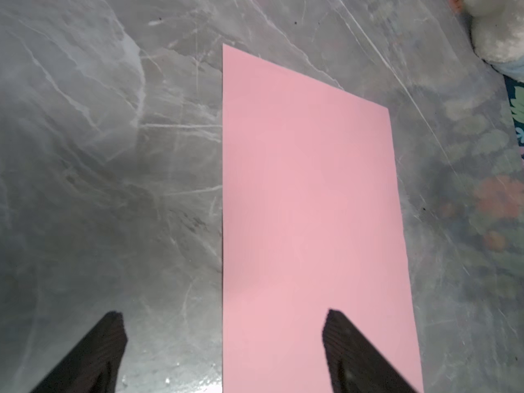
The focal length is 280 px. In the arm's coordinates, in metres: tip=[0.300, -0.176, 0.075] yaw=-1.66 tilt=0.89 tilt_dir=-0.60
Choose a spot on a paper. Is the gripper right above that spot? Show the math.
Paper: at (314, 250)
Where the gripper would land: (166, 298)
Offset right in the picture ≈ 0.115 m
Offset up in the picture ≈ 0.023 m
Picture right, in the arm's axes = (cos(yaw), sin(yaw)) = (cos(-1.66), sin(-1.66)) = (-0.089, -0.996)
Picture up, in the arm's axes = (-sin(yaw), cos(yaw)) = (0.996, -0.089)
Move = offset right × picture right + offset up × picture up = 0.115 × (-0.089, -0.996) + 0.023 × (0.996, -0.089) = (0.013, -0.117) m
New position = tip + move = (0.300, -0.176) + (0.013, -0.117) = (0.313, -0.293) m
Distance to move = √(0.013² + (-0.117)²) = 0.118 m
Lined up (within 0.02 m)? 0.118 ≥ 0.02, so no
